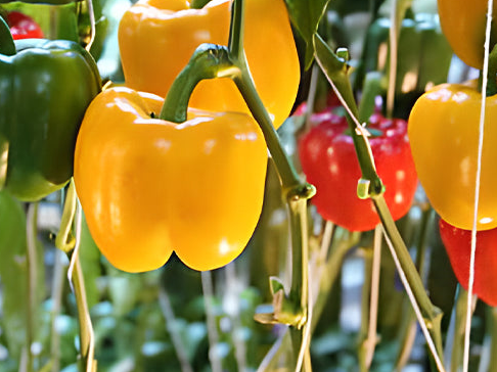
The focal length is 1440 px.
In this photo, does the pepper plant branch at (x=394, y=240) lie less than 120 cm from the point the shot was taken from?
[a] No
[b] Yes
b
